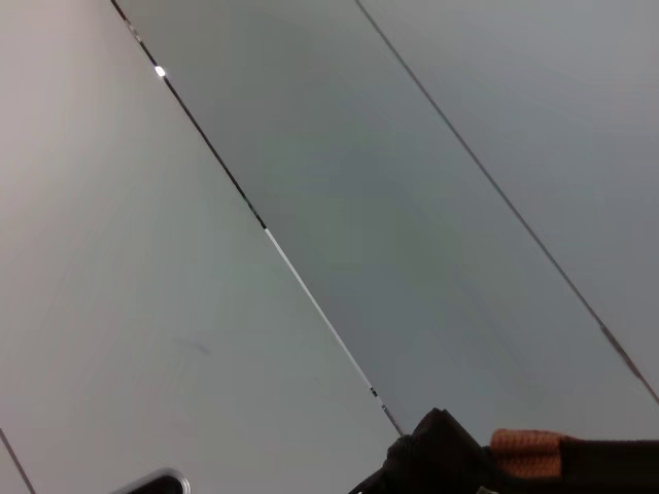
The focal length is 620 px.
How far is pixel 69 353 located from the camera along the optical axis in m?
0.752

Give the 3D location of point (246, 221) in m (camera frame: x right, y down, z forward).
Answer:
(-0.127, -0.038, 0.882)

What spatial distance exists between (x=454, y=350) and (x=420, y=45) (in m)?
0.316

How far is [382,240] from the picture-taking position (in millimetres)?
685

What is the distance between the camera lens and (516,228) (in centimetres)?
53.0

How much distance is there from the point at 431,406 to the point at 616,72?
456 mm

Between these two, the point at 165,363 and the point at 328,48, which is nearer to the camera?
the point at 328,48

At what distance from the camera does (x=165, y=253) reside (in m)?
0.829

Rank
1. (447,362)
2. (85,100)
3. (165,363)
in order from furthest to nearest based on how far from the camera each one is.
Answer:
(85,100)
(165,363)
(447,362)

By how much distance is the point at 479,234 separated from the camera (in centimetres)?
56.5

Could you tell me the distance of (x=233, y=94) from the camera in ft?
2.632

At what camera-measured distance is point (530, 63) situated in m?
0.455

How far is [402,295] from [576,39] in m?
0.349

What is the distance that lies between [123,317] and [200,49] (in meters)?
0.359

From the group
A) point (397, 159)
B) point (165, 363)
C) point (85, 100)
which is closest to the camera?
point (397, 159)

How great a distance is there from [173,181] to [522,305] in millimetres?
522

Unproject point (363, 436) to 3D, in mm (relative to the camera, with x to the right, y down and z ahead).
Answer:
(36, 247, 818)

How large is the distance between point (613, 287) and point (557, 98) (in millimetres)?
150

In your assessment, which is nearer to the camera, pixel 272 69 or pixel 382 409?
pixel 272 69

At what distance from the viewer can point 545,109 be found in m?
0.461

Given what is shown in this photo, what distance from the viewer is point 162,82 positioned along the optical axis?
92.8cm

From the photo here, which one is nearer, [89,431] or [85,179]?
[89,431]

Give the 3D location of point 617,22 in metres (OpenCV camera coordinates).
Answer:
(0.177, -0.143, 0.396)
